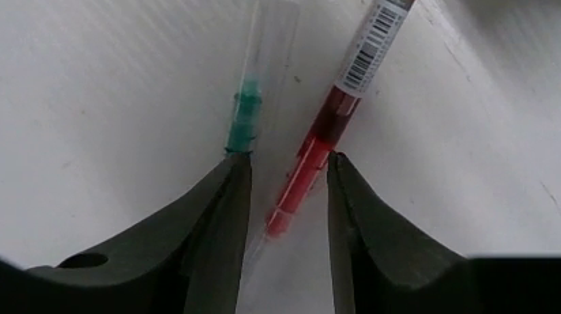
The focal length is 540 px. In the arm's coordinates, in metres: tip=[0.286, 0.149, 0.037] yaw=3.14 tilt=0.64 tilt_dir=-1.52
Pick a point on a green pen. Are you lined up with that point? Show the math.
Green pen: at (248, 103)
Going straight down, the gripper lands at: (294, 138)
Offset right in the picture ≈ -0.015 m
Offset up in the picture ≈ 0.012 m
Picture right, in the arm's axes = (cos(yaw), sin(yaw)) = (cos(3.14), sin(3.14)) = (-1.000, 0.002)
Picture up, in the arm's axes = (-sin(yaw), cos(yaw)) = (-0.002, -1.000)
Move = offset right · picture right + offset up · picture up = -0.015 · (-1.000, 0.002) + 0.012 · (-0.002, -1.000) = (0.015, -0.012) m
Target = tip + move = (0.286, 0.149) + (0.015, -0.012) = (0.301, 0.137) m
Length of the move = √(0.015² + (-0.012)²) = 0.019 m
Lined up (within 0.02 m)? 0.019 < 0.02, so yes
